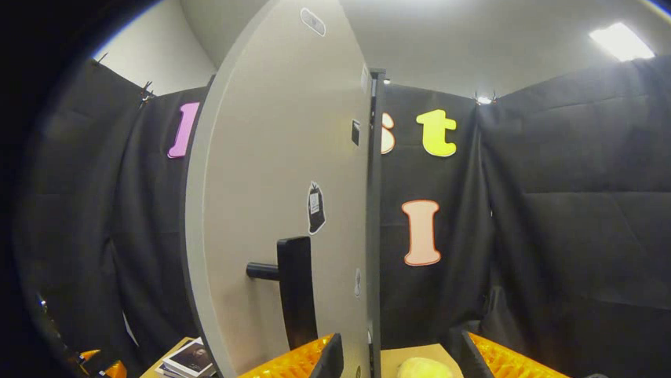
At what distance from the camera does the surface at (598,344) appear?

274 millimeters.

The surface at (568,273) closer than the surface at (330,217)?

No.

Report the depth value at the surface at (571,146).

554 millimeters.

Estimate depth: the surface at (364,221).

409 millimeters.

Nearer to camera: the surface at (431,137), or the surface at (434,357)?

The surface at (434,357).

